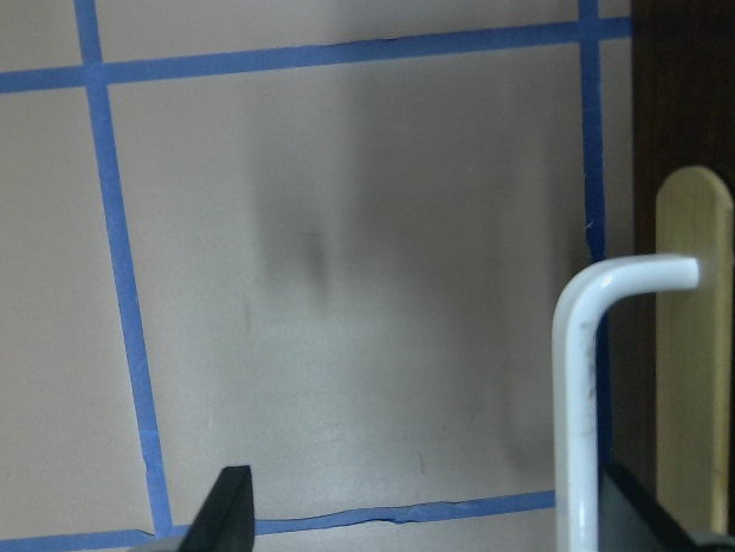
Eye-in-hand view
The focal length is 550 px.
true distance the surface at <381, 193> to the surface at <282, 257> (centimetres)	6.0
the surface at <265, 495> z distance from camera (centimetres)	29.6
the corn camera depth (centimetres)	corn not visible
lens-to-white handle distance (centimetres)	17.1
